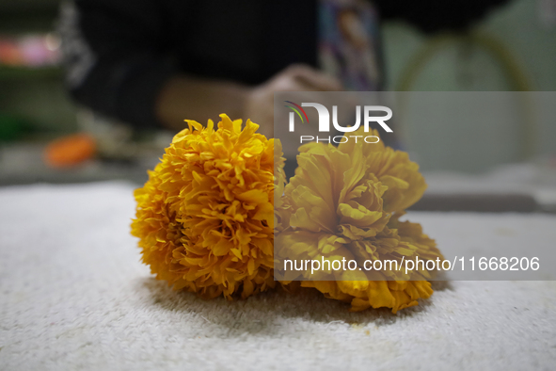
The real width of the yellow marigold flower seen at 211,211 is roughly 0.075 metres.
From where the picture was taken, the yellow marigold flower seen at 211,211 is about 0.164 metres away.
